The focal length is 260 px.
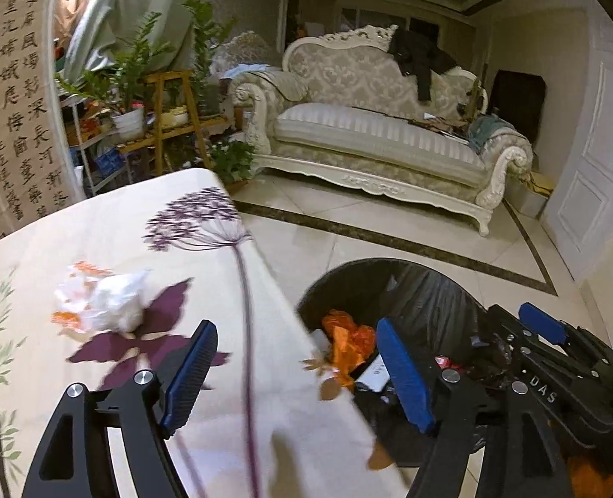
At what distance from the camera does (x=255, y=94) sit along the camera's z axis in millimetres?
1313

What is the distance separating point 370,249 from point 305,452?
1.177m

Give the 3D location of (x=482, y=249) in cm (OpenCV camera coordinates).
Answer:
(107.3, -0.3, 133.9)

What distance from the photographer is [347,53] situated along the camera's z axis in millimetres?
1578

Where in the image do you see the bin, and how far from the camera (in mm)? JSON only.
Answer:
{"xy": [417, 285], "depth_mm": 352}

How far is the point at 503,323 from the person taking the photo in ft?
0.467

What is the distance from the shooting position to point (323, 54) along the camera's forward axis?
1622 mm

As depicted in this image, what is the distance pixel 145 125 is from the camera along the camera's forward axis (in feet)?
3.009

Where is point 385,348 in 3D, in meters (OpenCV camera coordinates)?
(0.035, 0.043, 0.105)

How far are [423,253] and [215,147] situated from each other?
127.7cm

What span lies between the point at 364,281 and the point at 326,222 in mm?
1029

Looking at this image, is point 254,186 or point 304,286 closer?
point 304,286

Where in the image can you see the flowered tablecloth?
(57, 243)

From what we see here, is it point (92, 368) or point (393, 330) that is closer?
point (393, 330)

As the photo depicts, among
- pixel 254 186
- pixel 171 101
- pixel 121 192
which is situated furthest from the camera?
pixel 254 186

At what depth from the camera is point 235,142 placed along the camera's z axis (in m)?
1.370

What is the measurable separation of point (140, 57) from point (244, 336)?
4.024 feet

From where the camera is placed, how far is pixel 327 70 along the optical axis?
1658 mm

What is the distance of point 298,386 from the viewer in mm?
149
